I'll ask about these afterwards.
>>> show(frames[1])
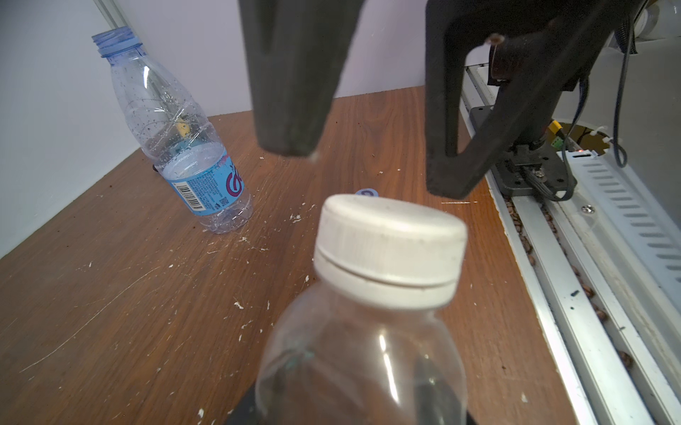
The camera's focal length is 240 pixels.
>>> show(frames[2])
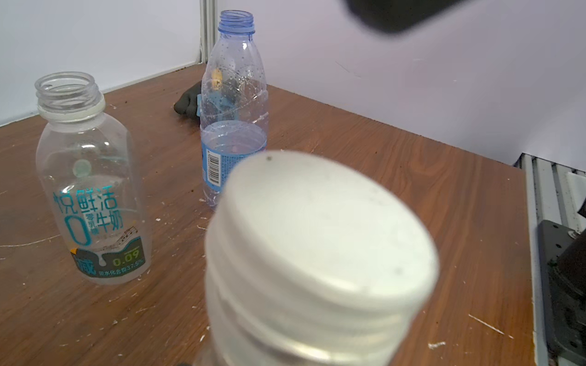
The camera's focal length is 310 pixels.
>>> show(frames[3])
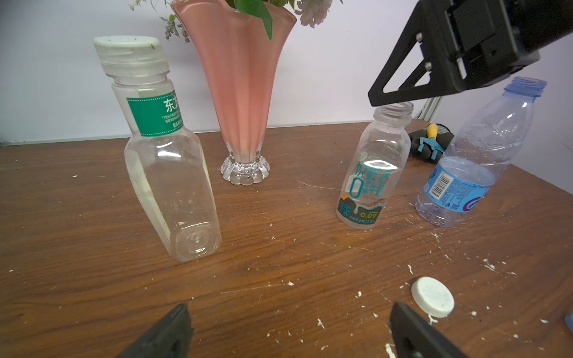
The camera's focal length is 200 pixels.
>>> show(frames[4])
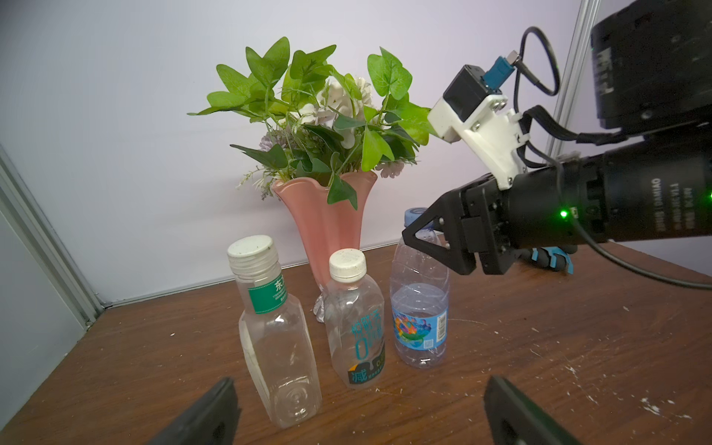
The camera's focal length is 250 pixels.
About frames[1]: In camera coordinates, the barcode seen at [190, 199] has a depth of 10.4 inches.
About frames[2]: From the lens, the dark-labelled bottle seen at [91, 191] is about 8.2 inches away.
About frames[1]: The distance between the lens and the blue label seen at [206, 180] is 10.1 inches.
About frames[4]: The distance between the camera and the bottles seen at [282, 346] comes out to 9.5 inches.
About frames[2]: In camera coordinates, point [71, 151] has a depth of 7.8 inches.
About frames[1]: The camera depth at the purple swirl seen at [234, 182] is 11.1 inches.
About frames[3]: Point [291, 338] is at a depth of 7.6 inches.
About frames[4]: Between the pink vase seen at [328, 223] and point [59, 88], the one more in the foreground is the pink vase seen at [328, 223].
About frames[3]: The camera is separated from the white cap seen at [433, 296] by 8.9 inches.
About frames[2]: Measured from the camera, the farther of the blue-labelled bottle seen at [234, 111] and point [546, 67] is point [546, 67].
